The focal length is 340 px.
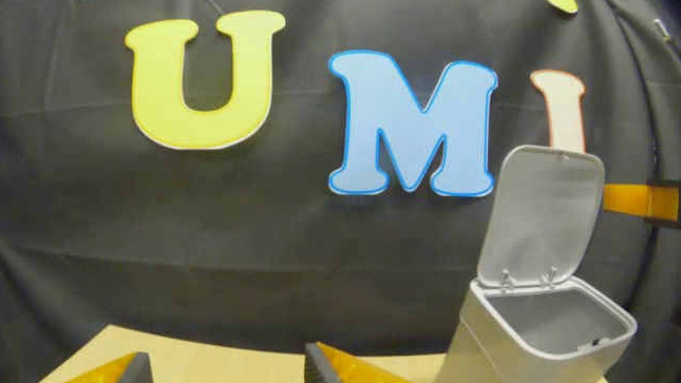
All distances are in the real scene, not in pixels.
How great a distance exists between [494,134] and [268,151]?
558mm

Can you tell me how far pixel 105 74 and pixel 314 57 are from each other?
510mm

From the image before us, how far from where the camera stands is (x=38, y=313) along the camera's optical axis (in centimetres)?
63.0

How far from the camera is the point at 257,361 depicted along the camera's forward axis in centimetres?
62.6

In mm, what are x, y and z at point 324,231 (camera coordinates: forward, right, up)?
(741, -33, -99)

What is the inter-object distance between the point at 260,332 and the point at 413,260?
1.354ft

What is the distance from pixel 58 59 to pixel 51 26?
15.4 cm

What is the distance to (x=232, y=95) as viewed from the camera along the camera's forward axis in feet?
2.237

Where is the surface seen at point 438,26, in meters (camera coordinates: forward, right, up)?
(0.748, 0.286, 0.455)

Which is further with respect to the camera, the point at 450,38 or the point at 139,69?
the point at 450,38

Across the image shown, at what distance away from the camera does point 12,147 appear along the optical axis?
1.928 feet

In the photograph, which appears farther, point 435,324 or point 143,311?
point 435,324

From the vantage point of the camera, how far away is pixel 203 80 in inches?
26.79

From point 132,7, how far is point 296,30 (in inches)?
17.19

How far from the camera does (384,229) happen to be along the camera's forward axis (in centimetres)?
75.9

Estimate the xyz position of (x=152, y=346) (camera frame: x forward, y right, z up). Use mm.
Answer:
(591, -388, -400)

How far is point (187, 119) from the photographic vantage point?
669mm

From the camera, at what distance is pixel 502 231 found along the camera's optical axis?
441mm

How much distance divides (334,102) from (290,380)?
2.178ft

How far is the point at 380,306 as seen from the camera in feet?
2.532
